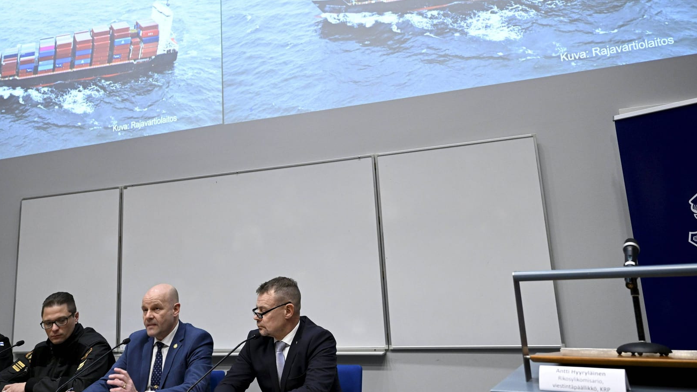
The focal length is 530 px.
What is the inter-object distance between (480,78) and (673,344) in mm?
1758

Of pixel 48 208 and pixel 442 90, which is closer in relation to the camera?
pixel 442 90

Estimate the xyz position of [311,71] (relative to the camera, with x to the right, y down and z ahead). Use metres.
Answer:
(-0.25, -0.86, 3.61)

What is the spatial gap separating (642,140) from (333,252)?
1816 millimetres

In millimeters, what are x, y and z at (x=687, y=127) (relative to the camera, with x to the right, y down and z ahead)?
(1680, -341, 2633)

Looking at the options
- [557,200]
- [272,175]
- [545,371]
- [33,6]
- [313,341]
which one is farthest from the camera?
[33,6]

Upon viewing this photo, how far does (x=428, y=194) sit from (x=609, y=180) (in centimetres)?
99

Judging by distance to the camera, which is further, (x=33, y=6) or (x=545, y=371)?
(x=33, y=6)

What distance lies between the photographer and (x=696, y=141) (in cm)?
261

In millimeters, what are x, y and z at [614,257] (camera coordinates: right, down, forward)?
(1416, 328, 2834)

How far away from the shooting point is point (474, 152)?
3.13m

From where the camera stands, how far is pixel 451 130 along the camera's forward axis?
3.24 meters

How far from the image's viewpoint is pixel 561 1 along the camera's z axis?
3.14 m

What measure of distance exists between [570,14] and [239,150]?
2.27 m

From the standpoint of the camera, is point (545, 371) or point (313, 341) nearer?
point (545, 371)

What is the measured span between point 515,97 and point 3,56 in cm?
423

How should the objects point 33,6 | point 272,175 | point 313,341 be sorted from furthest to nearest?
point 33,6
point 272,175
point 313,341

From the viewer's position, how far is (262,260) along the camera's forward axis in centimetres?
343

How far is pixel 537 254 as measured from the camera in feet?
9.57

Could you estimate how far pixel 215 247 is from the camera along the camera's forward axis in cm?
355

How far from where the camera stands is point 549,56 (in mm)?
3143

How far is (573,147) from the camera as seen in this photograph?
9.86 ft

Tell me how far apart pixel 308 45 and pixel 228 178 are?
107 cm
